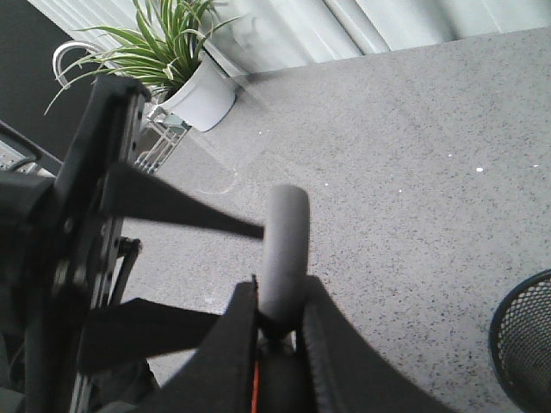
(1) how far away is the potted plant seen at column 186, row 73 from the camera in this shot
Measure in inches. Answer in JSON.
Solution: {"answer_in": 39.7}
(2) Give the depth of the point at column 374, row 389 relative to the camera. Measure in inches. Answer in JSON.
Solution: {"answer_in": 2.6}
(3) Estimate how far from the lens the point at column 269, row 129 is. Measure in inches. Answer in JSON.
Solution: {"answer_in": 33.5}
